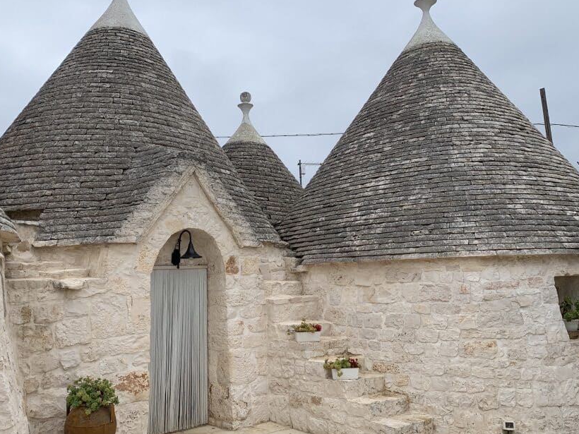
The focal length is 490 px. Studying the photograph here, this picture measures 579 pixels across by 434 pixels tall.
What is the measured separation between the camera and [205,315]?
7.46m

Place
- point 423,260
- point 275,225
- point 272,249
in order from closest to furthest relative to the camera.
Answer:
1. point 423,260
2. point 272,249
3. point 275,225

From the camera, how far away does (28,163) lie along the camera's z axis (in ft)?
23.4

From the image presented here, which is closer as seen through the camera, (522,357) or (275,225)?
(522,357)

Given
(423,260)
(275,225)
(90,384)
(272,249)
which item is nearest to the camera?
(90,384)

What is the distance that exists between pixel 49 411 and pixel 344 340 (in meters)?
3.95

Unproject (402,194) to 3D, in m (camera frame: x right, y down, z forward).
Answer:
(1.69, -0.34, 7.42)

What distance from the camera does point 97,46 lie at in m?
8.85

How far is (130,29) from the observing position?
9.36m

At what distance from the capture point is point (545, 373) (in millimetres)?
6083

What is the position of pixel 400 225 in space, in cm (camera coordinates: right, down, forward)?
(158, 12, 702)

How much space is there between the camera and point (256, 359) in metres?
7.40

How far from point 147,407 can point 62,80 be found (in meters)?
5.54

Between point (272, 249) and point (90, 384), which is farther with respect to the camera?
point (272, 249)

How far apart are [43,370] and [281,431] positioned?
3.30 m

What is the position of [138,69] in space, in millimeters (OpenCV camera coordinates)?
(-2660, -2605, 8687)

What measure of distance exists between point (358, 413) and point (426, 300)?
1701 millimetres

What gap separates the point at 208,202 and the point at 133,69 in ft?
10.5

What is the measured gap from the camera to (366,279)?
7219 mm

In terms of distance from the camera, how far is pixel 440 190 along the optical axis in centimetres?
709

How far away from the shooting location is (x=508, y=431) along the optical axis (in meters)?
6.04

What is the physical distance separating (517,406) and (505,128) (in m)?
4.30

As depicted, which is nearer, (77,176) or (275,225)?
(77,176)
